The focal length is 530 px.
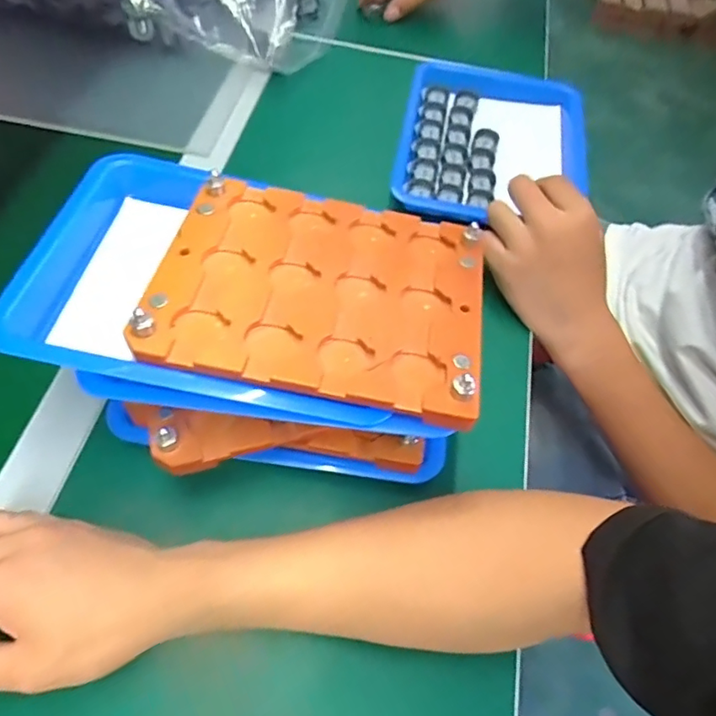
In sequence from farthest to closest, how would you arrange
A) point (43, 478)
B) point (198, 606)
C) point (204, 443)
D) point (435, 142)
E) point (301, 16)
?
point (301, 16) → point (435, 142) → point (43, 478) → point (204, 443) → point (198, 606)

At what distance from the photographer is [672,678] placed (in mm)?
222

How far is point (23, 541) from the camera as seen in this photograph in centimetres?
26.5

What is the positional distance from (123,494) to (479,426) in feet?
0.96

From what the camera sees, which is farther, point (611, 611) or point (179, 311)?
point (179, 311)

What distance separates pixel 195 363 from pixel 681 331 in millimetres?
460

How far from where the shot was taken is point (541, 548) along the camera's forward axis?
0.27 metres

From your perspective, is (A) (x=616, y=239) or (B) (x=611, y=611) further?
(A) (x=616, y=239)

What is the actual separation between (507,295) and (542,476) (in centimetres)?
18.5

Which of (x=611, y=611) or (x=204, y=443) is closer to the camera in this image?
(x=611, y=611)

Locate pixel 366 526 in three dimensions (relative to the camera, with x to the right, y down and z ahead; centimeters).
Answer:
(0.4, 9.4, 29.7)

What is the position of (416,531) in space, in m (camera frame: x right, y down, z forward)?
(0.032, 0.096, 0.293)

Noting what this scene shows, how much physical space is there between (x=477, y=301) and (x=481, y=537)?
13.5cm

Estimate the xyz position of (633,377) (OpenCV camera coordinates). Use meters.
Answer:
(0.211, 0.015, 0.408)

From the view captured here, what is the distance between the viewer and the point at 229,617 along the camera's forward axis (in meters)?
0.27

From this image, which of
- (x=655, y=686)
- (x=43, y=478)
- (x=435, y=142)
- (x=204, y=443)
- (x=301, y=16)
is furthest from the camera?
(x=301, y=16)

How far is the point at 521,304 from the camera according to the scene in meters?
0.42

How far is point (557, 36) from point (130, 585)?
7.766 feet

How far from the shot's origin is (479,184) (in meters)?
0.49

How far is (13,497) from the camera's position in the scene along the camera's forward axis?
0.33 m

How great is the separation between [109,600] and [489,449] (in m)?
0.33

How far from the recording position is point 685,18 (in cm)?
203.8

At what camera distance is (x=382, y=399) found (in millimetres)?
277
